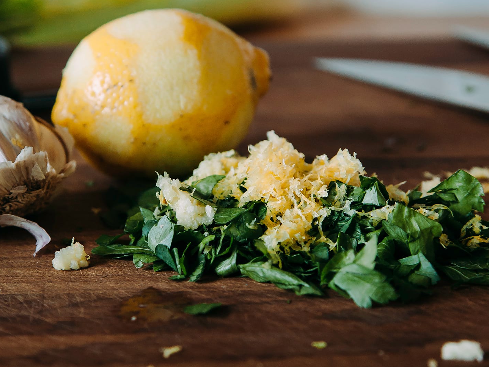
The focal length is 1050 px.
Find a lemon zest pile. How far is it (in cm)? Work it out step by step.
Pixel: (280, 186)
Edges: (158, 185), (359, 185)
Apparent size = 359 - 158 = 201 px
Physical size ≈ 6.3 cm
Depth = focal length × physical size / apparent size = 1050 × 6.3 / 201 = 32.9 cm
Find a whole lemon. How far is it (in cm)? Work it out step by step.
Pixel: (159, 91)
Edges: (52, 114), (268, 68)
Apparent size = √((268 - 52)² + (114 - 68)²) = 221 px
Physical size ≈ 7.7 cm
Depth = focal length × physical size / apparent size = 1050 × 7.7 / 221 = 36.6 cm
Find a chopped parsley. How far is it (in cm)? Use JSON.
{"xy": [331, 245], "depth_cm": 31.4}
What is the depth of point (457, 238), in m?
0.327
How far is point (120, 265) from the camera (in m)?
0.328
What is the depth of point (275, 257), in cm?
31.5
